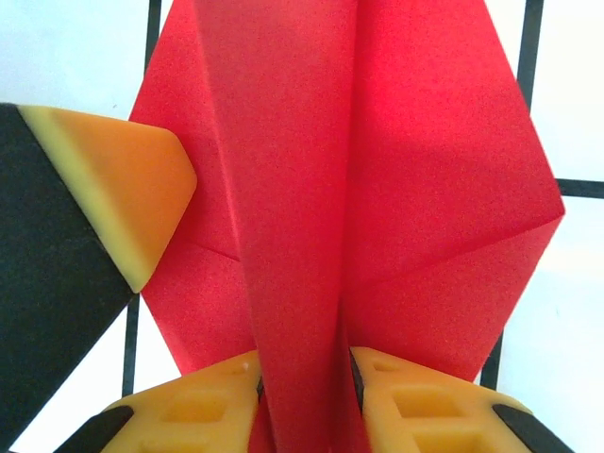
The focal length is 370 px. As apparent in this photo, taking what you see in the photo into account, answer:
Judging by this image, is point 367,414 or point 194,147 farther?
point 194,147

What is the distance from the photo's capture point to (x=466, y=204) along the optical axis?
3.24 inches

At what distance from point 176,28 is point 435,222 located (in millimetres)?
82

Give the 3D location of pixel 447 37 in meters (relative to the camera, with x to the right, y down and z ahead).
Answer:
(0.031, -0.041, 0.079)

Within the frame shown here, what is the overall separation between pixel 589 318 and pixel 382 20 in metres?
0.085

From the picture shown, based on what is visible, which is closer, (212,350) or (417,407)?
(417,407)

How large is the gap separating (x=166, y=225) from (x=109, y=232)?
0.015m

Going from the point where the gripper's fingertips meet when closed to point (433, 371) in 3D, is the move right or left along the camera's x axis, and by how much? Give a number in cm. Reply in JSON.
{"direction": "right", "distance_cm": 2.5}

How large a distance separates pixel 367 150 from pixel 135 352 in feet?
0.294

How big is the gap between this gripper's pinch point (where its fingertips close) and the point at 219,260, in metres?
0.036

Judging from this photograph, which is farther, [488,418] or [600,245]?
[600,245]

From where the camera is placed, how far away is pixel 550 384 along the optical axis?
3.55 inches

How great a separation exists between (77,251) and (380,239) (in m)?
0.061

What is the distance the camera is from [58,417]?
0.118m

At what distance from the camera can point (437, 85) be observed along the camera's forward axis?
0.081 m

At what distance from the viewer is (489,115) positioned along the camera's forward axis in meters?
0.080

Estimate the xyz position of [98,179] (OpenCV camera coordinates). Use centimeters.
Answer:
(-3.6, -0.9, 6.5)

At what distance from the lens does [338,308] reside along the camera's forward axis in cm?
8.9

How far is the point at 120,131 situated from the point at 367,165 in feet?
0.172

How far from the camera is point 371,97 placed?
0.274ft

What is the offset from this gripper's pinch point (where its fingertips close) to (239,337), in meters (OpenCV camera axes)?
(-0.018, -0.007, 0.003)

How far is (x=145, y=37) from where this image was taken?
107 millimetres

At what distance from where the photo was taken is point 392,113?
0.273 feet

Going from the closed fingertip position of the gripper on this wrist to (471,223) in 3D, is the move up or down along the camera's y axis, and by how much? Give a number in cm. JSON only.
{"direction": "up", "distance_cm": 3.6}

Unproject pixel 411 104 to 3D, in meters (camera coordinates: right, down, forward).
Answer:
(0.024, -0.028, 0.082)
